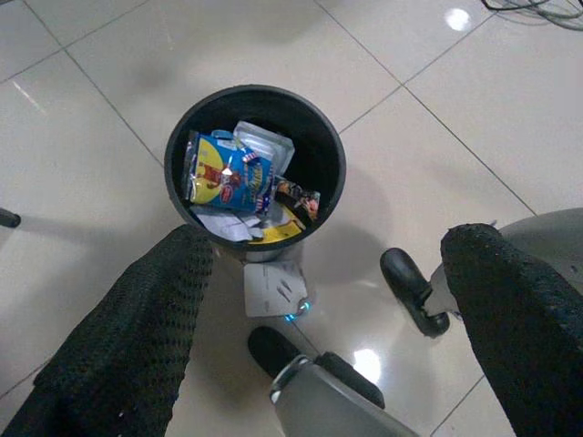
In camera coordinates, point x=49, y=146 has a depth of 28.6 inches.
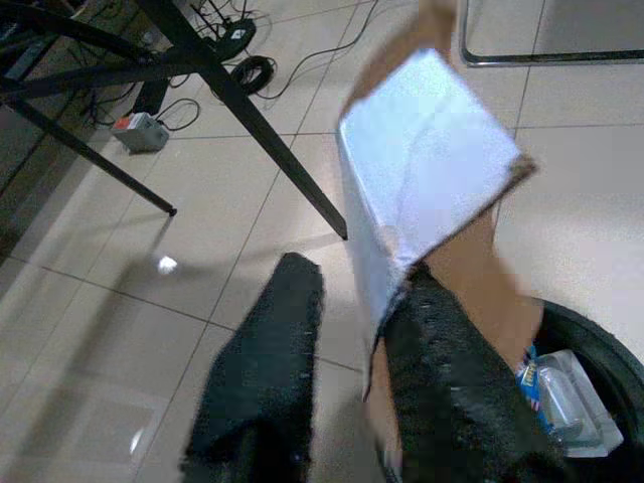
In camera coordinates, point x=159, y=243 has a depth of 42.9 inches.
